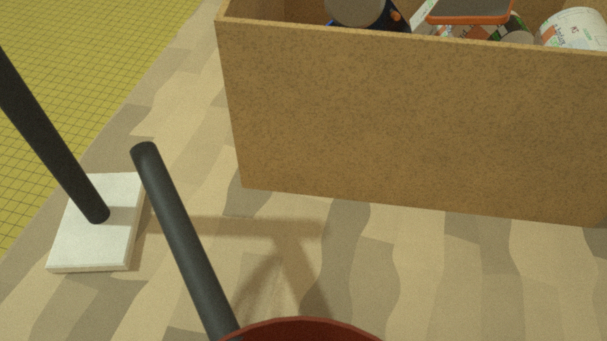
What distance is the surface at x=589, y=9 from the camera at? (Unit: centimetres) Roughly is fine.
42 cm
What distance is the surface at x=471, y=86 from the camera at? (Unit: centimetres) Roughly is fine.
33 cm
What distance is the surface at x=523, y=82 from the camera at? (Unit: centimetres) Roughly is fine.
32 cm
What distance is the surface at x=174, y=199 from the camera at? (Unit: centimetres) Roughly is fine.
31 cm
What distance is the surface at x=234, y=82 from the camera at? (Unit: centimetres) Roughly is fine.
35 cm
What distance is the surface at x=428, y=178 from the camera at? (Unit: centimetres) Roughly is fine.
43 cm
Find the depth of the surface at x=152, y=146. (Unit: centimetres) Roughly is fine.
33 cm
